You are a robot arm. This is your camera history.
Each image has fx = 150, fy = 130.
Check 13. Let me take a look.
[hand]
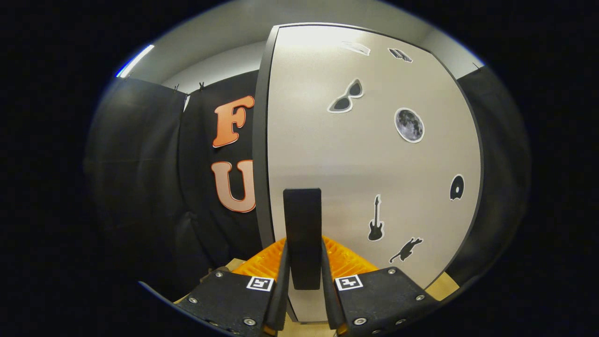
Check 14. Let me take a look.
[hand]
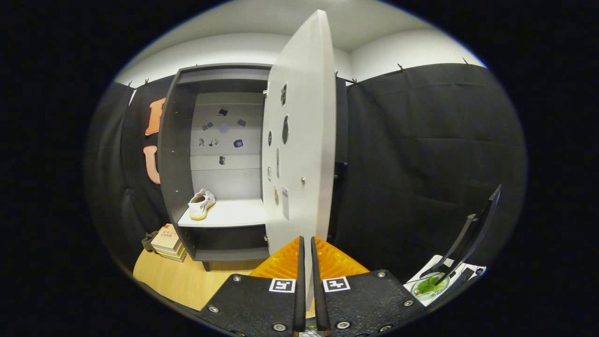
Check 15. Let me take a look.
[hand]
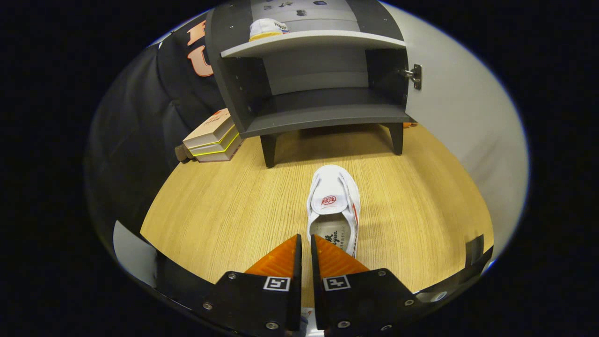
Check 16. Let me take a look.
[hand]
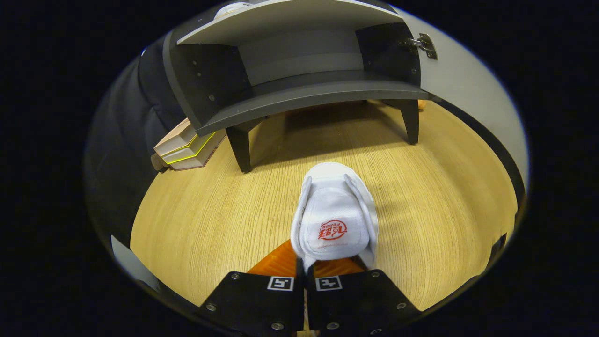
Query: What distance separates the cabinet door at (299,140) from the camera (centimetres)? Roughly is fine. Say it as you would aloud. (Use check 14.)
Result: Seventeen centimetres.
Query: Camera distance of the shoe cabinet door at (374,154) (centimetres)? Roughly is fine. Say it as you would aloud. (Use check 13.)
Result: Fourteen centimetres.
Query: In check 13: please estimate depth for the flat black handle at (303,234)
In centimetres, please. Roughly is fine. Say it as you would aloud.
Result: Twelve centimetres.
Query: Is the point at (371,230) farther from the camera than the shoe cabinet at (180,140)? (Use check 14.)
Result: Yes.
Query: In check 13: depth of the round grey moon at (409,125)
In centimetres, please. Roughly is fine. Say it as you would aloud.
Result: Thirteen centimetres.
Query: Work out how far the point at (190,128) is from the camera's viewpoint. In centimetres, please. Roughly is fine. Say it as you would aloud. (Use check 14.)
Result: Fifty-four centimetres.
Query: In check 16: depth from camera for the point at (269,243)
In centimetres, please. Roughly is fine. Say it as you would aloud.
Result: Sixteen centimetres.
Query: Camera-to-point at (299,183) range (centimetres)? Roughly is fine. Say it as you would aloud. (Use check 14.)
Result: Seventeen centimetres.
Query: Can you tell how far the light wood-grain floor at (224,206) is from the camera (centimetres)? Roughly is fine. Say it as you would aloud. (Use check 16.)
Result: Twenty-two centimetres.
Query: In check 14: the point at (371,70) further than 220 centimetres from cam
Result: No.
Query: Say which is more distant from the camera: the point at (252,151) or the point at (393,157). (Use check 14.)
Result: The point at (393,157).
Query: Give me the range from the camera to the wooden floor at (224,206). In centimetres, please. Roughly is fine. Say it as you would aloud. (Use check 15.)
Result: Thirty centimetres.
